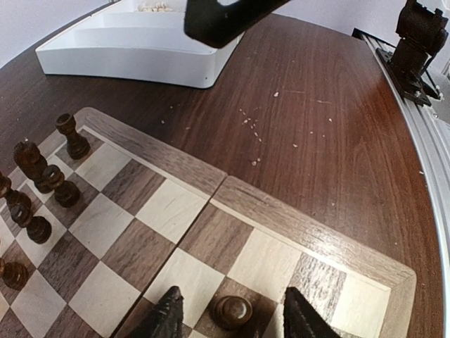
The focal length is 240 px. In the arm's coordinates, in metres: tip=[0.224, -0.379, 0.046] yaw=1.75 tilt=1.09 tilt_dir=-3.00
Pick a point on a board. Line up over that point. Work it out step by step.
Board: pixel (159, 220)
Spot straight below the gripper: (234, 298)
Error right in the picture ≈ -0.040 m
Error up in the picture ≈ 0.040 m
Picture right, in the arm's axes = (cos(yaw), sin(yaw)) = (cos(1.75), sin(1.75)) = (-0.178, 0.984)
Picture up, in the arm's axes = (-sin(yaw), cos(yaw)) = (-0.984, -0.178)
Move = error right × picture right + error up × picture up = -0.040 × (-0.178, 0.984) + 0.040 × (-0.984, -0.178) = (-0.032, -0.046) m
Goal = tip + move = (0.224, -0.379) + (-0.032, -0.046) = (0.192, -0.425) m
Distance to move = √((-0.032)² + (-0.046)²) = 0.056 m
Already lined up (within 0.02 m)? 0.056 ≥ 0.02, so no
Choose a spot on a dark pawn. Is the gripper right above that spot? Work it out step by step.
Dark pawn: pixel (79, 147)
Spot straight below the gripper: (234, 298)
Error right in the picture ≈ -0.106 m
Error up in the picture ≈ 0.083 m
Picture right, in the arm's axes = (cos(yaw), sin(yaw)) = (cos(1.75), sin(1.75)) = (-0.178, 0.984)
Picture up, in the arm's axes = (-sin(yaw), cos(yaw)) = (-0.984, -0.178)
Move = error right × picture right + error up × picture up = -0.106 × (-0.178, 0.984) + 0.083 × (-0.984, -0.178) = (-0.063, -0.119) m
Goal = tip + move = (0.224, -0.379) + (-0.063, -0.119) = (0.161, -0.498) m
Distance to move = √((-0.063)² + (-0.119)²) = 0.135 m
Lined up (within 0.02 m)? 0.135 ≥ 0.02, so no
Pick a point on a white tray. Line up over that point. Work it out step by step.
White tray: pixel (164, 49)
Spot straight below the gripper: (234, 298)
Error right in the picture ≈ -0.071 m
Error up in the picture ≈ 0.212 m
Picture right, in the arm's axes = (cos(yaw), sin(yaw)) = (cos(1.75), sin(1.75)) = (-0.178, 0.984)
Picture up, in the arm's axes = (-sin(yaw), cos(yaw)) = (-0.984, -0.178)
Move = error right × picture right + error up × picture up = -0.071 × (-0.178, 0.984) + 0.212 × (-0.984, -0.178) = (-0.196, -0.108) m
Goal = tip + move = (0.224, -0.379) + (-0.196, -0.108) = (0.028, -0.487) m
Distance to move = √((-0.196)² + (-0.108)²) = 0.224 m
Already lined up (within 0.02 m)? 0.224 ≥ 0.02, so no
